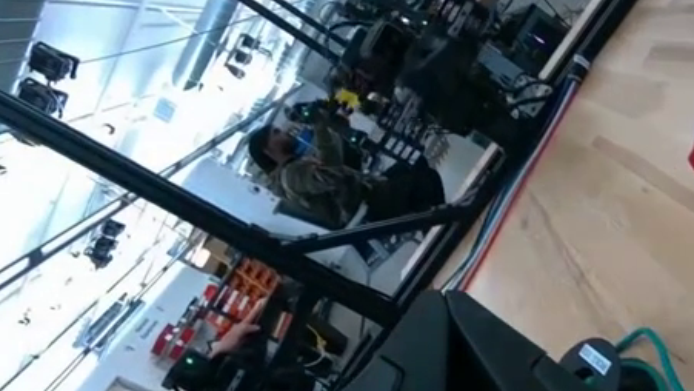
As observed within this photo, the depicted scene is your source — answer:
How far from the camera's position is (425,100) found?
58.6 centimetres

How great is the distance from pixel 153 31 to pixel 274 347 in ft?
14.218

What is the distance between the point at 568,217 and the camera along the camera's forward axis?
1.636 ft

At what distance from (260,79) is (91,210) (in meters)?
1.923

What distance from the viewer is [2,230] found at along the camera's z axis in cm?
347.8

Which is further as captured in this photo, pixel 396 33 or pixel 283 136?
pixel 283 136

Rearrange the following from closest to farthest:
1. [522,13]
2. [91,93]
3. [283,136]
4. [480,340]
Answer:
[480,340] → [522,13] → [283,136] → [91,93]

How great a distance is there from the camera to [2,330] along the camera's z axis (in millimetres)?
4626

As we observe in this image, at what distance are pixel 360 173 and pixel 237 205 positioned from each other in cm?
227.2

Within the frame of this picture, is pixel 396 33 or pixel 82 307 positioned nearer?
pixel 396 33

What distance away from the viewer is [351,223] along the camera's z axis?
9.106 ft

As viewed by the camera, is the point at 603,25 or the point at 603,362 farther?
the point at 603,25

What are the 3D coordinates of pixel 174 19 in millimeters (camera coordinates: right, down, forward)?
(-1537, -1582, 4720)

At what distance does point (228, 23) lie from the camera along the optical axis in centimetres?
495.9

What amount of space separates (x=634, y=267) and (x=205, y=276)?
490.9 cm

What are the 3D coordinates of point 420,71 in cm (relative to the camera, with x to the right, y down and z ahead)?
(8.4, -13.9, 55.8)

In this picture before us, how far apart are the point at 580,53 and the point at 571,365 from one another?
50.1cm

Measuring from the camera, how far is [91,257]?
481.7 cm

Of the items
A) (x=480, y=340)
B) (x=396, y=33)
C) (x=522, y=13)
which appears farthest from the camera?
(x=522, y=13)

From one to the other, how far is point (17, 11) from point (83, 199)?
1.731 metres

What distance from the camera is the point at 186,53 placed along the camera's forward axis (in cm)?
490.9

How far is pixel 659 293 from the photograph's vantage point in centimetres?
32.3

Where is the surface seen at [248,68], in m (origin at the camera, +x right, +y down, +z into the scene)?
(-0.938, -1.225, 4.995)
